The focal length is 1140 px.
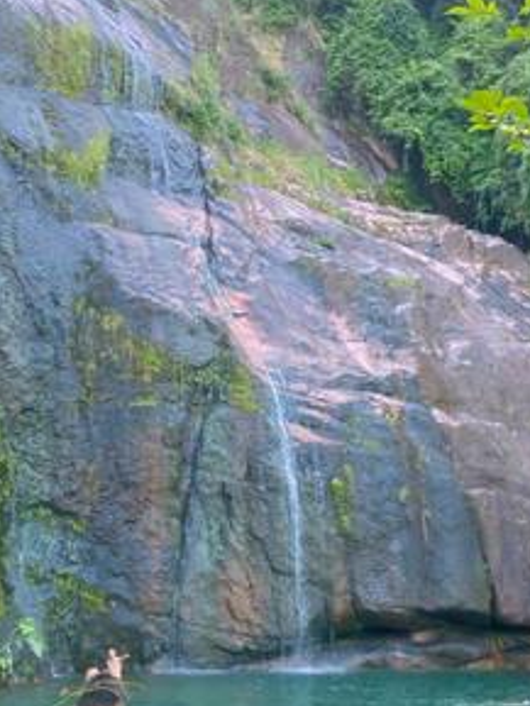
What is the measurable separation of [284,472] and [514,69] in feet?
50.7

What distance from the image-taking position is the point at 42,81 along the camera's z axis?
718 inches

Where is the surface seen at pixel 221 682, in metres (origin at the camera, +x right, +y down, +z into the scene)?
(-0.59, 4.39, 15.62)

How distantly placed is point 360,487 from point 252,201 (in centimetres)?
597

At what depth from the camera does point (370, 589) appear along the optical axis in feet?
57.5

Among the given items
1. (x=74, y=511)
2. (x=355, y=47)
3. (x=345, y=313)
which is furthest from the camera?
(x=355, y=47)

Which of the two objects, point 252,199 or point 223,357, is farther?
point 252,199

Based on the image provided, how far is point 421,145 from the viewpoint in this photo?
29.9m

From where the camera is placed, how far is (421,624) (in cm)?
1801

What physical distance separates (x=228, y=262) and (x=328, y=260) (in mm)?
2094

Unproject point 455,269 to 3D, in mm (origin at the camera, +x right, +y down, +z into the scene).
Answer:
(3588, -1576, 21541)

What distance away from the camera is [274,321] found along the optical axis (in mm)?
18820

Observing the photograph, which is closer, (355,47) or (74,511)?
(74,511)

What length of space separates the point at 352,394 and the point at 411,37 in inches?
628

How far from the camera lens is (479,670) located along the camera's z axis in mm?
17888

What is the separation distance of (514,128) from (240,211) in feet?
55.9

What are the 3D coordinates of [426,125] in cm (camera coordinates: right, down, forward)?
(419, -591, 2948)

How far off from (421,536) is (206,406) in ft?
12.8

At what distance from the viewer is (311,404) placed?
18052 millimetres

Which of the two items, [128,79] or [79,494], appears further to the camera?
[128,79]

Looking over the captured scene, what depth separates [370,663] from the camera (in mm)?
17705

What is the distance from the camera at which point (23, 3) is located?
18.6m

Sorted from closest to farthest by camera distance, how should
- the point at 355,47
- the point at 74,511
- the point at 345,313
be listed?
the point at 74,511 → the point at 345,313 → the point at 355,47
